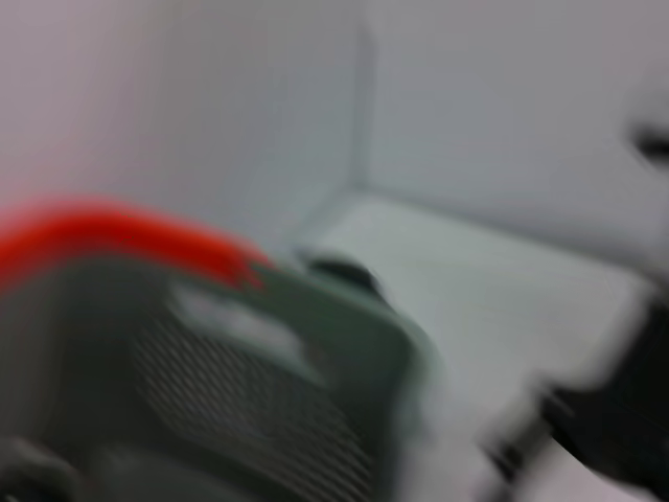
From the viewpoint of this photo, the spot at pixel <299, 205> is 71.8 cm away.
From the viewpoint of this photo, the orange clip seen at <115, 231> is 39.2 cm away.
From the viewpoint of this photo, the spot at pixel <171, 52> is 46.9 cm away.
From the viewpoint of this photo, the spot at pixel <191, 333> is 40.8 cm away.
From the viewpoint of this photo, the spot at pixel <49, 149> is 39.2 cm away.
